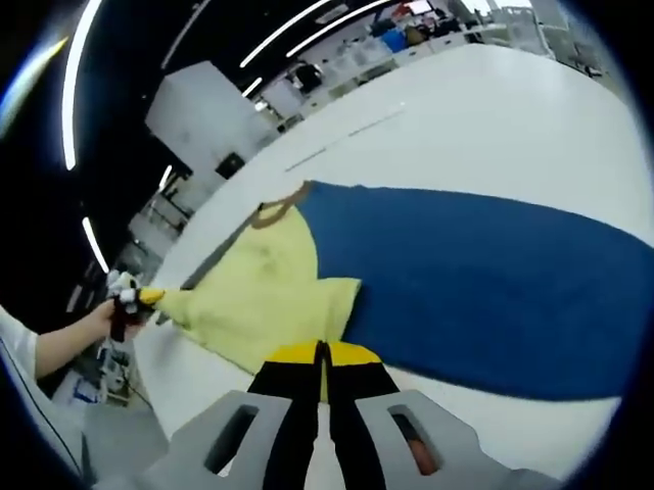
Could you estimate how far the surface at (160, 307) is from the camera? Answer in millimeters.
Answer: approx. 279 millimeters
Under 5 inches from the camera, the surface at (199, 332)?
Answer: no
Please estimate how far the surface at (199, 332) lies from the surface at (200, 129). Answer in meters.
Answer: approx. 3.169 meters
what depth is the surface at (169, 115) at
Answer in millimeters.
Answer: approx. 2173 millimeters
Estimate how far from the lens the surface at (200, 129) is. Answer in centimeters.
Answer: approx. 236.7 centimeters
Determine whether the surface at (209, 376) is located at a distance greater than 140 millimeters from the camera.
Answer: yes
